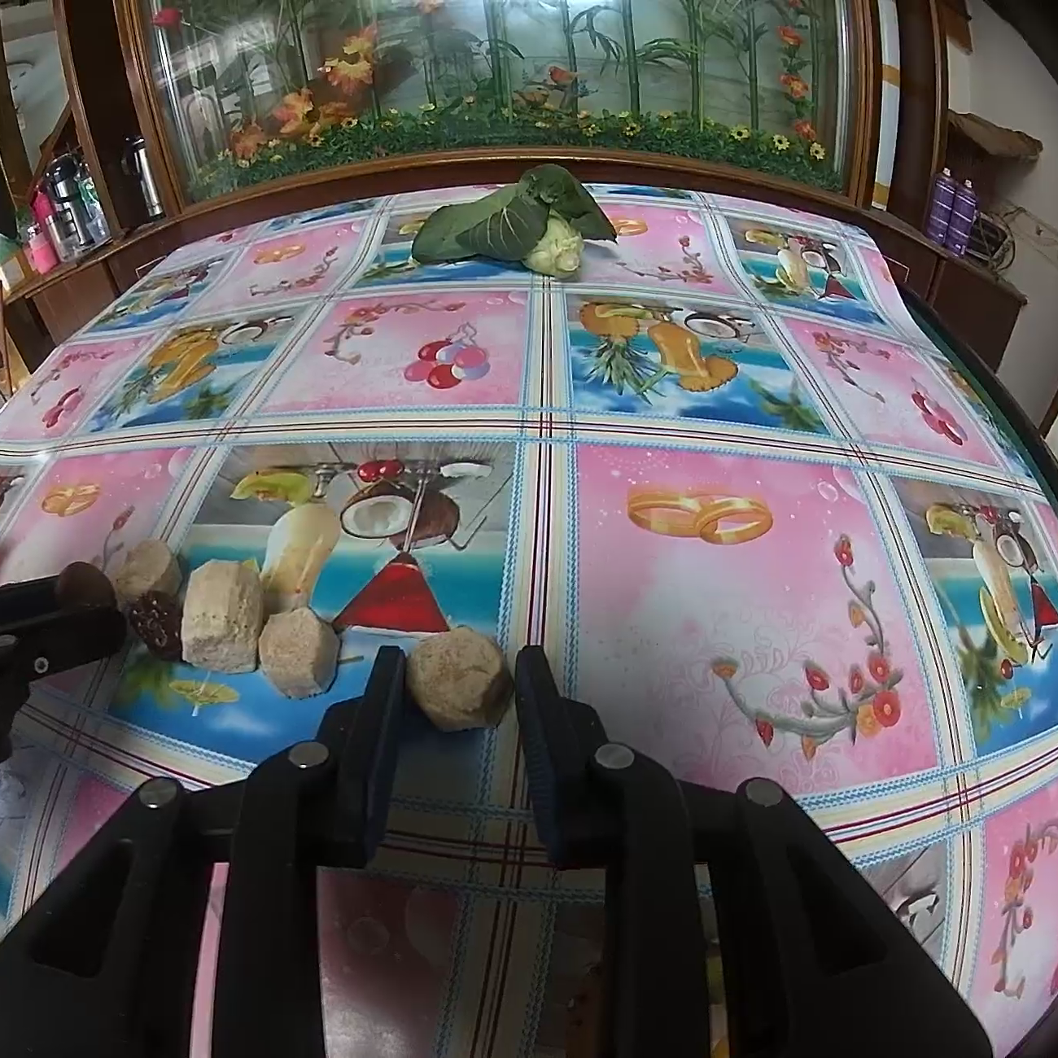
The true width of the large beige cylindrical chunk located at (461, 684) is 2 centimetres.
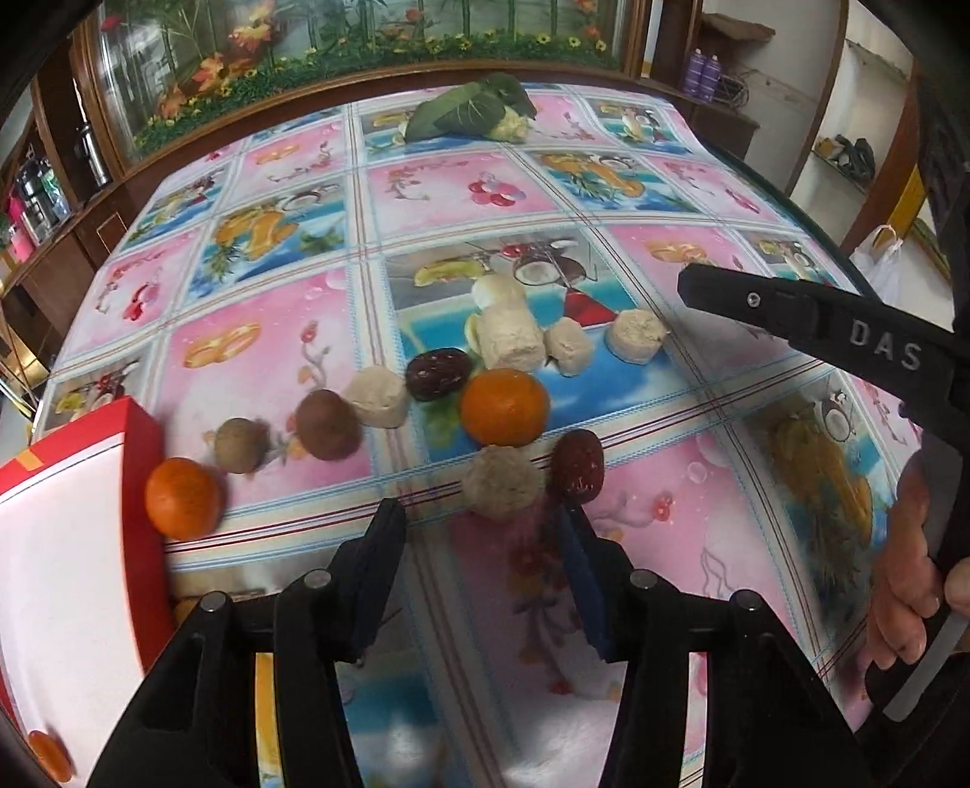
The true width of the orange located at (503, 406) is 3 centimetres.
